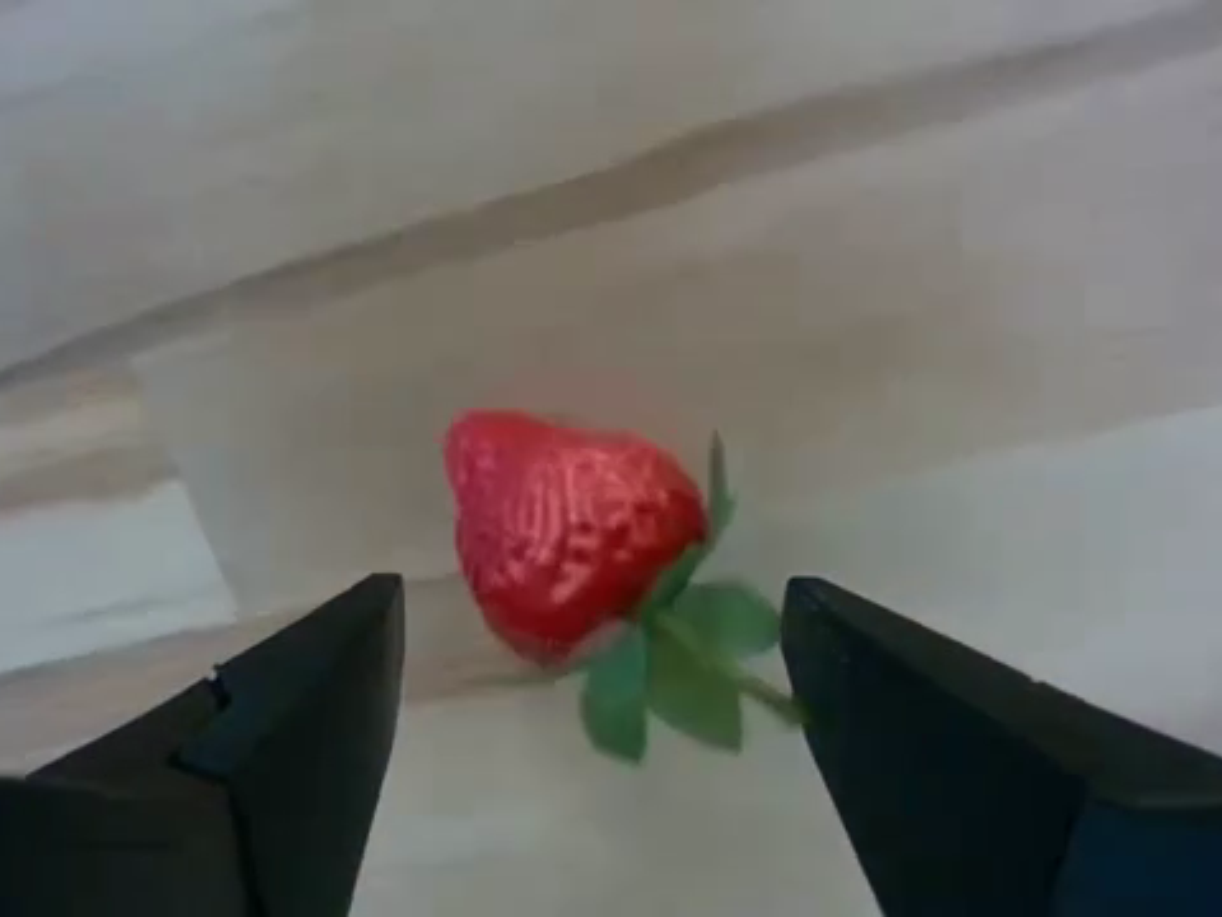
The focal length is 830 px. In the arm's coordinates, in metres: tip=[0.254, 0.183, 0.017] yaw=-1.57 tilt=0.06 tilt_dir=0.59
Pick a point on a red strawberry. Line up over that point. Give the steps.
Red strawberry: pixel (566, 531)
Going straight down, the gripper lands at: (597, 602)
Gap right in the picture ≈ -0.004 m
Gap up in the picture ≈ 0.010 m
Picture right, in the arm's axes = (cos(yaw), sin(yaw)) = (cos(-1.57), sin(-1.57)) = (0.001, -1.000)
Picture up, in the arm's axes = (-sin(yaw), cos(yaw)) = (1.000, 0.001)
Move = gap right × picture right + gap up × picture up = -0.004 × (0.001, -1.000) + 0.010 × (1.000, 0.001) = (0.010, 0.004) m
New position = tip + move = (0.254, 0.183) + (0.010, 0.004) = (0.264, 0.187) m
Length of the move = √(0.010² + 0.004²) = 0.011 m
Lined up to begin with (within 0.02 m)? 0.011 < 0.02, so yes
